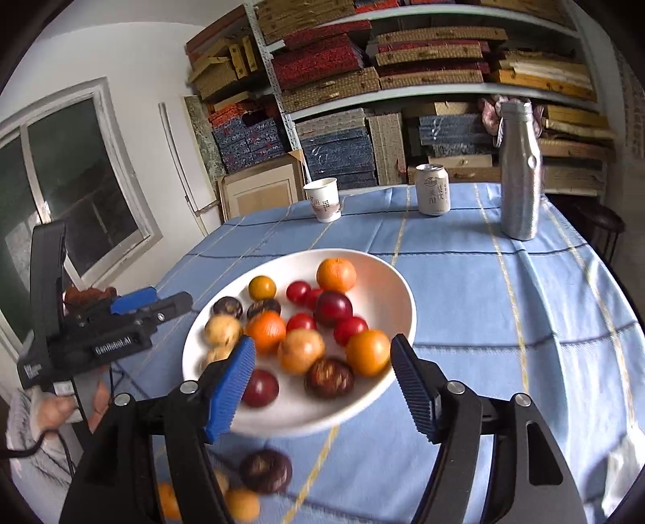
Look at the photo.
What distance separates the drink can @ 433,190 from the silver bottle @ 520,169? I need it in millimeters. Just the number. 169
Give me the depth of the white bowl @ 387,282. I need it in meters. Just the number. 0.270
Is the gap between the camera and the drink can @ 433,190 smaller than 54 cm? Yes
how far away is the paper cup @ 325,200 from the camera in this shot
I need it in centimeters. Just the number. 49.7
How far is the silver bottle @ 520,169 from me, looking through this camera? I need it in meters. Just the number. 0.247
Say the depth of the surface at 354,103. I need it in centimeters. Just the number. 104.1
